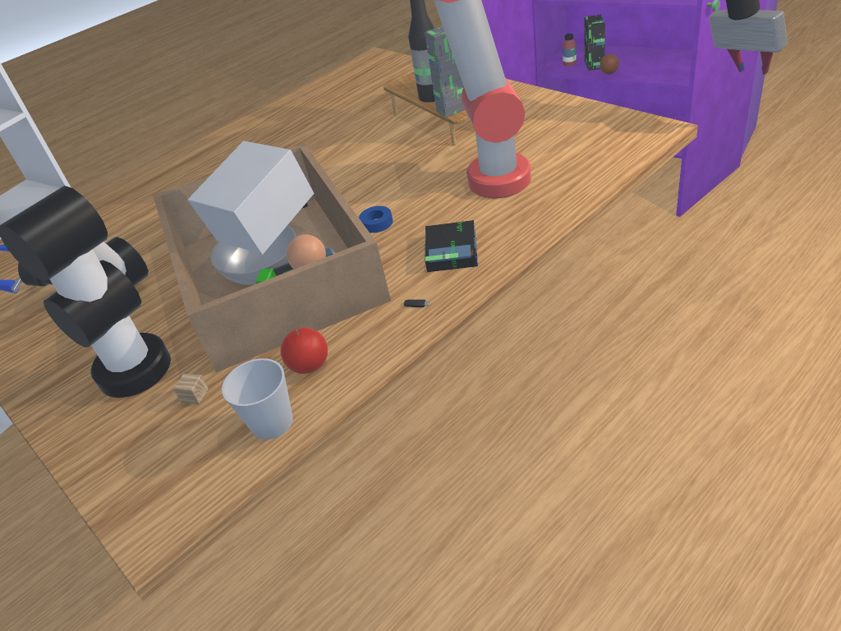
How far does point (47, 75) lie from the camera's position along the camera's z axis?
427.9 centimetres

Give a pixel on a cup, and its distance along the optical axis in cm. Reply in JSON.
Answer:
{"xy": [255, 388], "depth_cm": 99.6}

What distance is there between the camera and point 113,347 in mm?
1050

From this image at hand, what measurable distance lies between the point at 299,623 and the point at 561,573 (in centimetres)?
55.0

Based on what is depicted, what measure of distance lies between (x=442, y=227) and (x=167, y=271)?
52.8 centimetres

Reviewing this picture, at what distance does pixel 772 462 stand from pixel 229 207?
1.270 metres

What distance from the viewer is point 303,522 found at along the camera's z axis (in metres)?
1.631

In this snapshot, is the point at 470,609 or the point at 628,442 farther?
the point at 628,442

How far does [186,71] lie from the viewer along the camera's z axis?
3952 millimetres

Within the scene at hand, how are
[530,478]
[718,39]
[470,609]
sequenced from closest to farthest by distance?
1. [718,39]
2. [470,609]
3. [530,478]

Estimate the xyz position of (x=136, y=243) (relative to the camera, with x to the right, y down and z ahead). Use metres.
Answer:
(-0.574, -0.145, 1.421)

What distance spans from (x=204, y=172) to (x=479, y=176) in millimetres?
662

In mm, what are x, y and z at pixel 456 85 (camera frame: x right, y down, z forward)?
(73, -471, 1442)

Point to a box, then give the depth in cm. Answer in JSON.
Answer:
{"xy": [451, 246], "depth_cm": 120.2}

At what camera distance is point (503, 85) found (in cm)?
122.8

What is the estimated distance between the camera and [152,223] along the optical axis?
147.0 cm

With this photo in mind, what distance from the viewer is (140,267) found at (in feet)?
4.090

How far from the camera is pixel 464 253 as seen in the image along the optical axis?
1.182 m

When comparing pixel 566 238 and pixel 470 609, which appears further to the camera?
pixel 470 609
